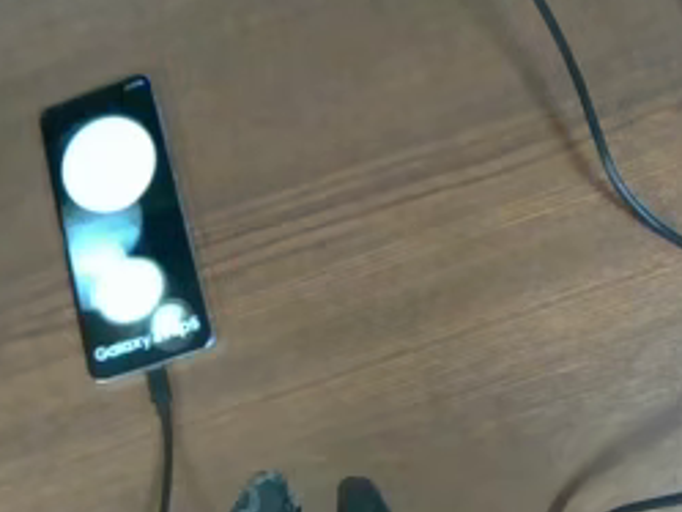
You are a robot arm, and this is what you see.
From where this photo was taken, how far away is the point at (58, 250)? 0.500 metres.
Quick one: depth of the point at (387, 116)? 0.482 metres.
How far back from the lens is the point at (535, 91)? 0.469 metres.
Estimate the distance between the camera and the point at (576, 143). 0.459 metres.
